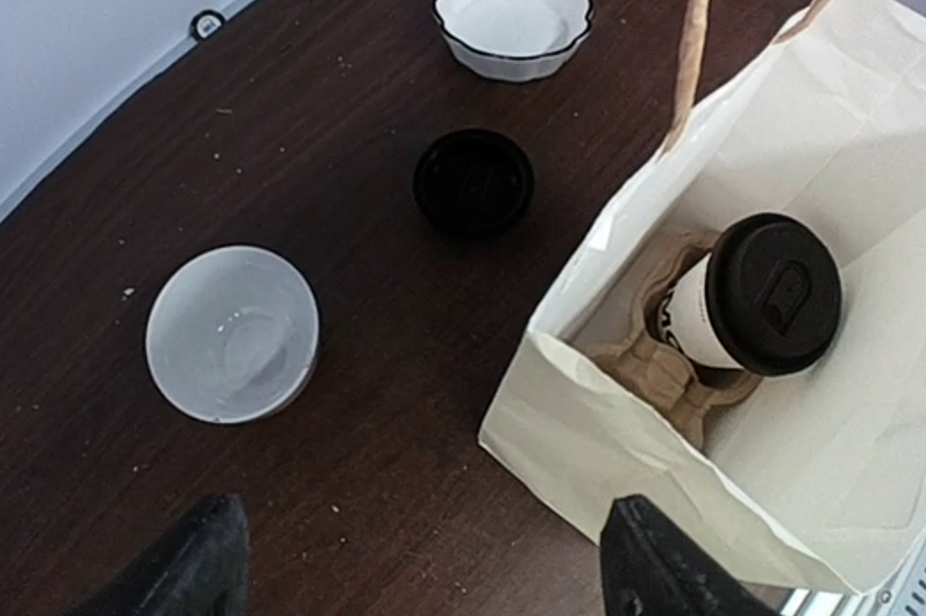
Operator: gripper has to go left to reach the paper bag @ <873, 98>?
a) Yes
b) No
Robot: b
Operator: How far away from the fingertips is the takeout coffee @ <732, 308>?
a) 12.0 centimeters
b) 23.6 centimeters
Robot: b
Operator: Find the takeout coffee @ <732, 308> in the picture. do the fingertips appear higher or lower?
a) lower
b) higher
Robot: a
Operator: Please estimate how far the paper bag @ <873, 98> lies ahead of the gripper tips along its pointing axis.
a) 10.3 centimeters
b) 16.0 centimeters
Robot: b
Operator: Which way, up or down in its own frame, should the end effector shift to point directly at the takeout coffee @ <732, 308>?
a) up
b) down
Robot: b
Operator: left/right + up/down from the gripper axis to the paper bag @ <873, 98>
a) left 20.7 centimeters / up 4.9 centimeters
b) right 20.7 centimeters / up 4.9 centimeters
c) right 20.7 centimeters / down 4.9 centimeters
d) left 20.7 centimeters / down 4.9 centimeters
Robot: b
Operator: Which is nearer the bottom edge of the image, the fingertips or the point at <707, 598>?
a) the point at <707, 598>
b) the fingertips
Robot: a
